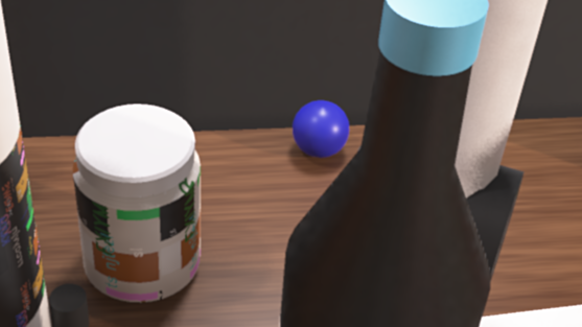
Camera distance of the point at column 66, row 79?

95.8 cm.

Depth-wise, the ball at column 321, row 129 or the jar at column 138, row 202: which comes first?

The jar is closer.

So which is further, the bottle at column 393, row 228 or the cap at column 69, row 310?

I'd go with the cap.

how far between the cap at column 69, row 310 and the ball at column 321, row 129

~21.7 cm

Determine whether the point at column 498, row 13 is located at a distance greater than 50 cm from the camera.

no

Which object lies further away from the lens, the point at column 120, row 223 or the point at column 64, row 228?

the point at column 64, row 228

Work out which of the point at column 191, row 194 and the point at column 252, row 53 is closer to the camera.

The point at column 191, row 194, by the look of it.

